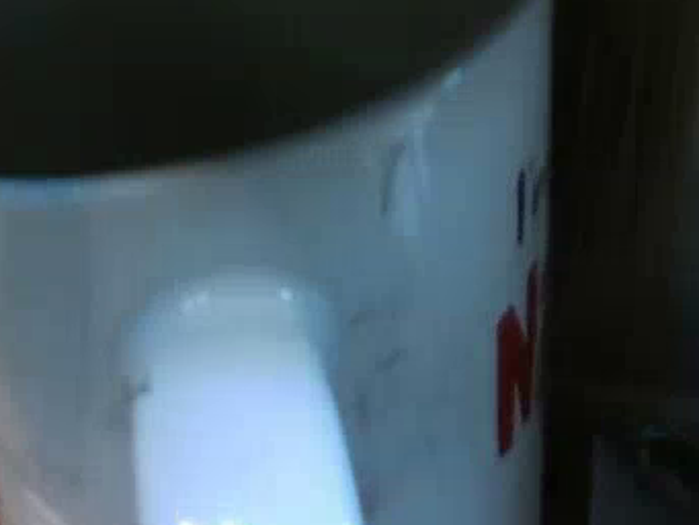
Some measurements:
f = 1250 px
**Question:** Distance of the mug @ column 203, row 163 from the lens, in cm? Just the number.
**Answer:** 10.4

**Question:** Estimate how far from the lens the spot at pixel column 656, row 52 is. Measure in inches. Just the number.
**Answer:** 6.3

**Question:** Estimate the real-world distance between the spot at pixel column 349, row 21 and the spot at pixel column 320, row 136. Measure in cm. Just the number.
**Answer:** 6.9

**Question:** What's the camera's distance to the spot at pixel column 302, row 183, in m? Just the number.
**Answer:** 0.106

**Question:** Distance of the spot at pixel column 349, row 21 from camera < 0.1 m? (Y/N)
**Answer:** N

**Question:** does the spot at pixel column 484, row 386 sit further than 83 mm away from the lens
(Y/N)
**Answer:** Y

